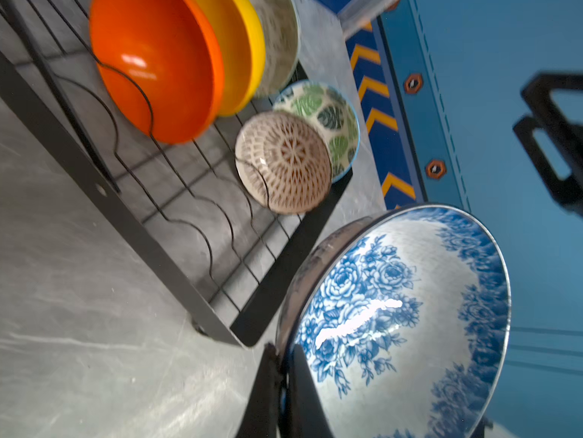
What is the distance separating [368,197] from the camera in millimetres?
563

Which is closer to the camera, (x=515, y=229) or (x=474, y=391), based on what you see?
(x=474, y=391)

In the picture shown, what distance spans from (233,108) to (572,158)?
0.26 m

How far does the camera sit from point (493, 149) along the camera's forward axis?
0.53 meters

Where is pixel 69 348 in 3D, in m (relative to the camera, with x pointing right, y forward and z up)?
(-0.160, 0.181, -0.087)

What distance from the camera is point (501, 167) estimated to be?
1.740ft

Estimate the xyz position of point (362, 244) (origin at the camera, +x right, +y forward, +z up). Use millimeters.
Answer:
(35, 129, -12)

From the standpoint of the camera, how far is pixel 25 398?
161 mm

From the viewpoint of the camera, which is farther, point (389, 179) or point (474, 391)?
point (389, 179)

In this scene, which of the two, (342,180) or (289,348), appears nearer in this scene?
(289,348)

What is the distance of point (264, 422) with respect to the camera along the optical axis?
0.195 feet

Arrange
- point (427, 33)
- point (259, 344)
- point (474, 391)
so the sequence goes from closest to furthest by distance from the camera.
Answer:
point (474, 391)
point (259, 344)
point (427, 33)

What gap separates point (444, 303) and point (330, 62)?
1.774 feet

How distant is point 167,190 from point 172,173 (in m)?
0.02

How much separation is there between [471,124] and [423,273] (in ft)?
1.82

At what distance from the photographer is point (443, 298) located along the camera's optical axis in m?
0.15

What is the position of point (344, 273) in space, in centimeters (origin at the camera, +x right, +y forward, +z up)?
(2.7, 13.1, -2.6)

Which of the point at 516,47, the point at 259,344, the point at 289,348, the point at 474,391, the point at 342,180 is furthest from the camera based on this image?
the point at 516,47

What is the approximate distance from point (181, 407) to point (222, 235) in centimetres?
15.3

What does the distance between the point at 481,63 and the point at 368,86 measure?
0.24m

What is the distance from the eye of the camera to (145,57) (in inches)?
8.28

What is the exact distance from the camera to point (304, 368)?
0.08 m

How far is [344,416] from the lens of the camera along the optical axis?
0.13m
